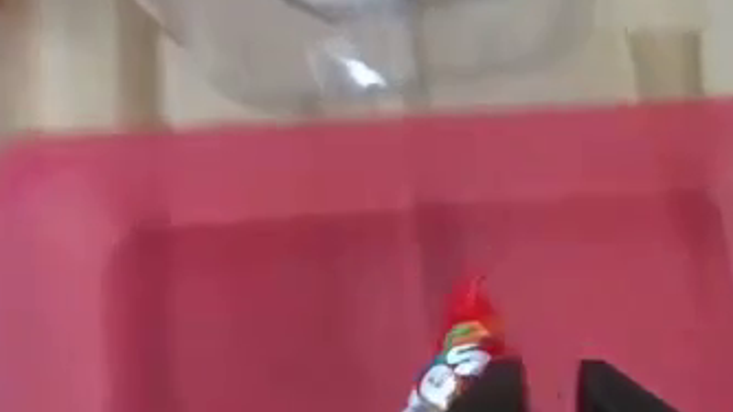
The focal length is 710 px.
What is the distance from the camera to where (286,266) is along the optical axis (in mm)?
265

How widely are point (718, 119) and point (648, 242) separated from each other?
62mm

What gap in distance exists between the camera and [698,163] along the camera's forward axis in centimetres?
26.8

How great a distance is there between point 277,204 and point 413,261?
2.11 inches

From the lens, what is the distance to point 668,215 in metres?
0.260

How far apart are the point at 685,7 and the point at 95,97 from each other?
0.770 ft

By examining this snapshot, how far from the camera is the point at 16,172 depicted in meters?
0.279

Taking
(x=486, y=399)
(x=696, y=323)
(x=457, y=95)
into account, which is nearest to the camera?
(x=486, y=399)

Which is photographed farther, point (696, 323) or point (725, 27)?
point (725, 27)

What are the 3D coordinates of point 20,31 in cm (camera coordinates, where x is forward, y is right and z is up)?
(29.4, -12.5, 6.3)

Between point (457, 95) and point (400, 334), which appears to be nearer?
point (400, 334)

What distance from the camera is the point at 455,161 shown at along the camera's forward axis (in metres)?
0.271

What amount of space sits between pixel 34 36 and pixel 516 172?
186mm

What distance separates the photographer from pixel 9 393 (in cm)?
25.9

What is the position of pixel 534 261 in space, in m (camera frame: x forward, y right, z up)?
(0.259, 0.063, -0.021)

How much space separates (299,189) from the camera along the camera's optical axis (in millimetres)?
272

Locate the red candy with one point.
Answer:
(457, 345)

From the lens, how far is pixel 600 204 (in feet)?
0.863
